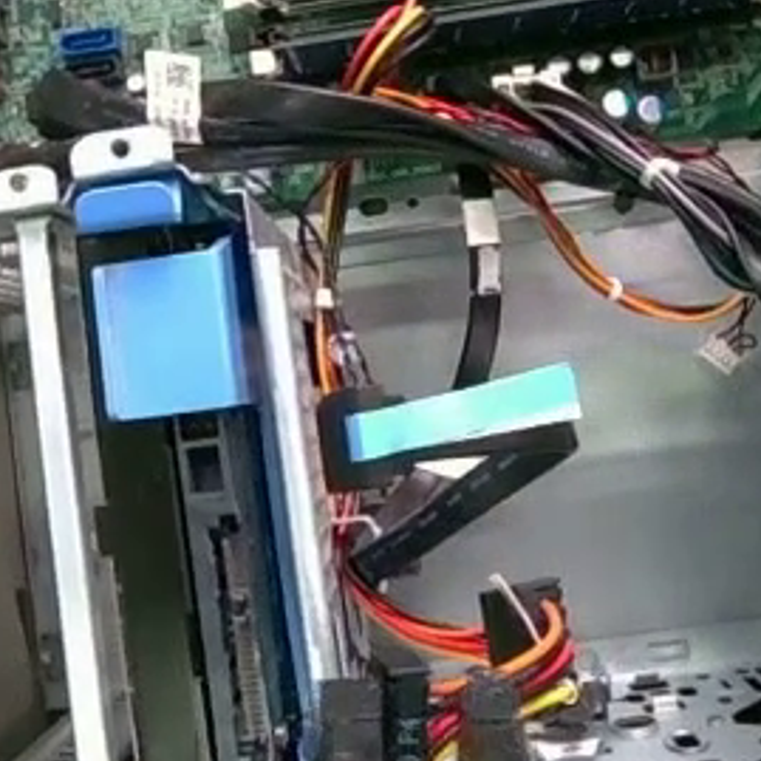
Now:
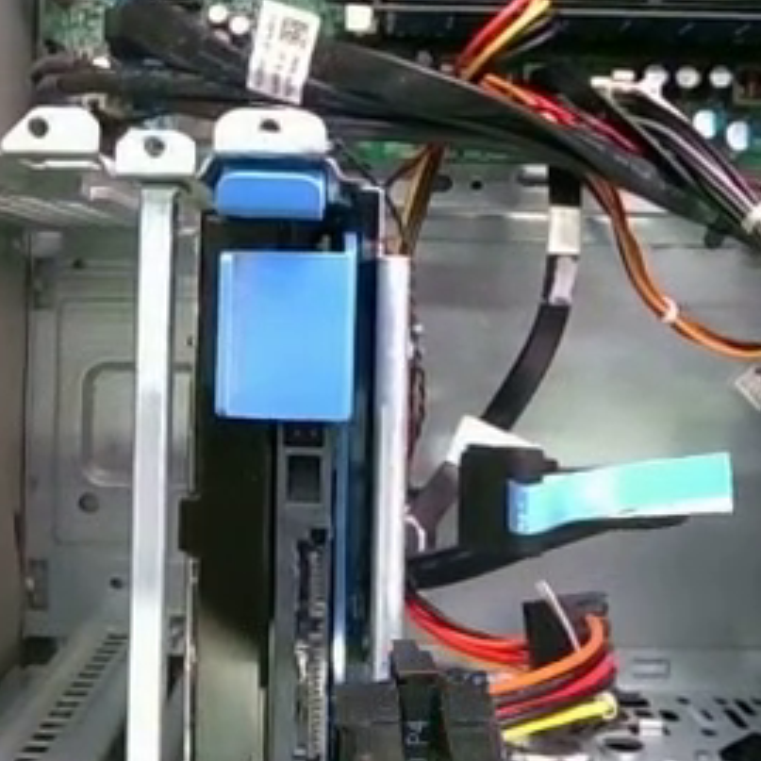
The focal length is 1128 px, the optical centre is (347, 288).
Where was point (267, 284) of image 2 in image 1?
[138, 289]
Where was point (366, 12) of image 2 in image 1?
[268, 55]
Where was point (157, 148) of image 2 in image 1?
[21, 183]
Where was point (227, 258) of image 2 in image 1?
[99, 273]
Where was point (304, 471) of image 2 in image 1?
[204, 463]
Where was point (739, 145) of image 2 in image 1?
[653, 118]
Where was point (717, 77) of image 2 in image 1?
[617, 57]
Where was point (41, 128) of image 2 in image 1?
out of view
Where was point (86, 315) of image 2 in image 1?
hidden
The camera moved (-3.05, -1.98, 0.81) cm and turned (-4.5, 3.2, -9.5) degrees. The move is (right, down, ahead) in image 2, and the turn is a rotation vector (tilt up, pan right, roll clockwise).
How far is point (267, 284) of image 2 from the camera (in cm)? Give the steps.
In image 1: (138, 289)
Lens distortion: small
Without the rotation = (138, 289) rotated by (4.5, -3.2, 9.5) degrees = (81, 160)
Shift in x = 81 - 267 = -186 px
Pixels from centre = 81 - 347 = -266 px
Depth = (focal length · move right - pixels from centre · move ahead) / shift = (1128 · (-3.05) - (-266) · 0.81) / (-186) = (-3440.4 - (-215.46)) / (-186) = -3224.94 / (-186) = 17.3 cm
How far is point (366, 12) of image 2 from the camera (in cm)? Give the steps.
In image 1: (268, 55)
Lens distortion: small
Without the rotation = (268, 55) rotated by (4.5, -3.2, 9.5) degrees = (250, -55)
Shift in x = 250 - 366 = -116 px
Pixels from centre = 250 - 347 = -97 px
Depth = (focal length · move right - pixels from centre · move ahead) / shift = (1128 · (-3.05) - (-97) · 0.81) / (-116) = (-3440.4 - (-78.57)) / (-116) = -3361.83 / (-116) = 29.0 cm
